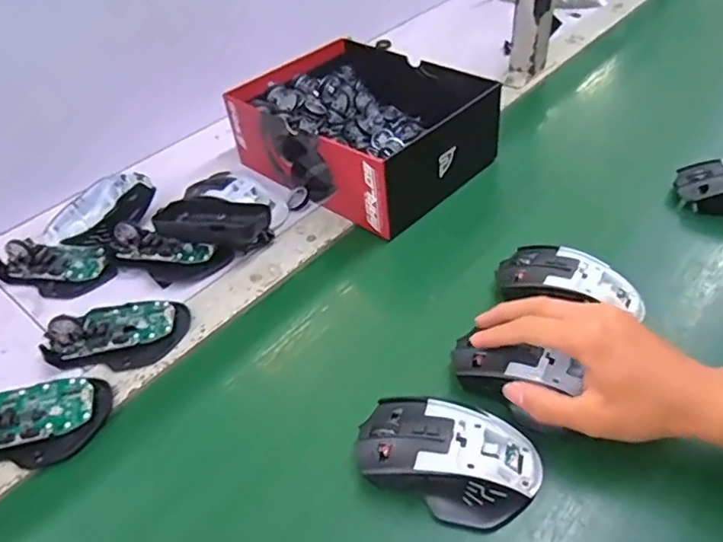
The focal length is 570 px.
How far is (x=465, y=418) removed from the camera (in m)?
0.37

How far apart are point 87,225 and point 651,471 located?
554 mm

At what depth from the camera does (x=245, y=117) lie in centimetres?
62.0

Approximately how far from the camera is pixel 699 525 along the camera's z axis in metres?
0.35

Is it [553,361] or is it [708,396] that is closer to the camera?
[708,396]

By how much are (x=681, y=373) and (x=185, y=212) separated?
46.1 cm

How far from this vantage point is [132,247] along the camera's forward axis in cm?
54.9

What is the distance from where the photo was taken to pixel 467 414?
1.212ft

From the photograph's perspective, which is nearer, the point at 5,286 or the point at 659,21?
the point at 5,286

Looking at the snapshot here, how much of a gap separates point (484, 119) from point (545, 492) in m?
0.37

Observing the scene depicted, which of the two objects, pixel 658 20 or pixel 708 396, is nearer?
pixel 708 396

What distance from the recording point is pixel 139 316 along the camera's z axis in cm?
49.7

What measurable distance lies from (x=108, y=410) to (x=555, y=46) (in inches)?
30.14

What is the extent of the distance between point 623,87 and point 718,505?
107.9 cm

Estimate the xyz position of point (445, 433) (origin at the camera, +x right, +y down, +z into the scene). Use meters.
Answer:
(0.053, 0.102, 0.356)

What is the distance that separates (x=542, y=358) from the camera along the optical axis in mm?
399

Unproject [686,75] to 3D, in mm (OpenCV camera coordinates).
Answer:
(680, -410, 1177)

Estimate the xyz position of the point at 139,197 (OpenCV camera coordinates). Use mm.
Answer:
(-226, -75, 589)

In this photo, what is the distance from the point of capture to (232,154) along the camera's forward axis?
700 millimetres

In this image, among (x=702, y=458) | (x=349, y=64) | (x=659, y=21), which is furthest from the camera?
(x=659, y=21)

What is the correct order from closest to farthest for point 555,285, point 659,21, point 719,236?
point 555,285 < point 719,236 < point 659,21

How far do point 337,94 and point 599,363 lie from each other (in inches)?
19.08

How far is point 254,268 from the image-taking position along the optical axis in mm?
544
